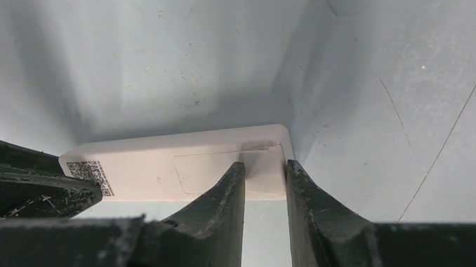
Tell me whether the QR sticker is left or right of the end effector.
Left
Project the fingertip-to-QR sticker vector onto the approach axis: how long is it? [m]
0.017 meters
